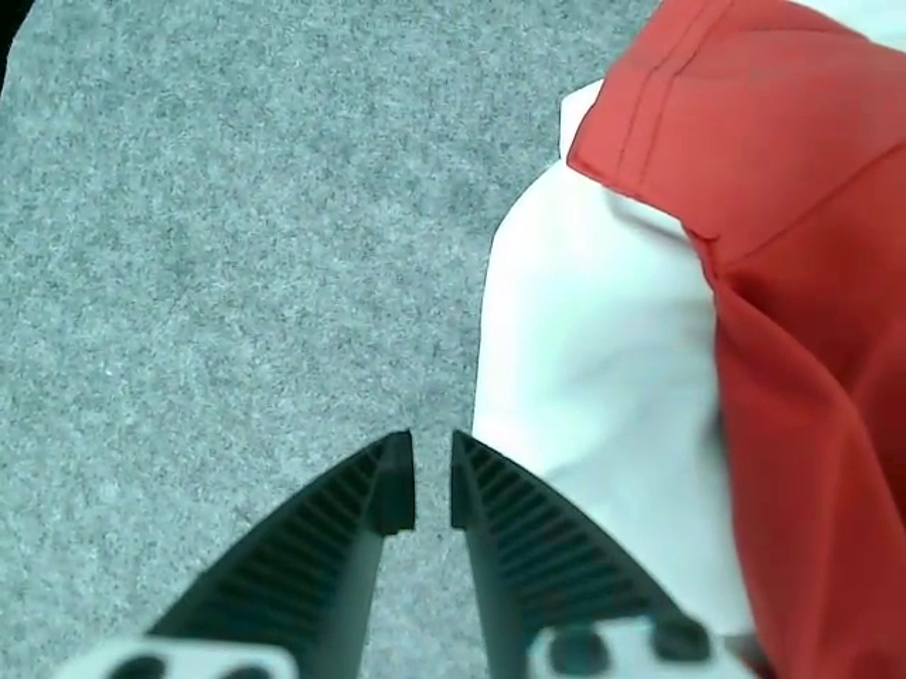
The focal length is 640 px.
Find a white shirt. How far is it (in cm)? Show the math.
Pixel: (595, 396)
Edge pixels: (478, 382), (711, 353)
Size in the image = sqrt((711 - 478)**2 + (382 - 353)**2) = 235 px
Physical size ~ 6.3 cm
Depth = focal length * physical size / size in the image = 640 * 6.3 / 235 = 17.2 cm
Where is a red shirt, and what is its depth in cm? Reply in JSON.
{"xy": [793, 214], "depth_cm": 14.2}
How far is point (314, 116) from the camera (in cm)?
22.8
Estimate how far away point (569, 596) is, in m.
0.085
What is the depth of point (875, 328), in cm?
13.5
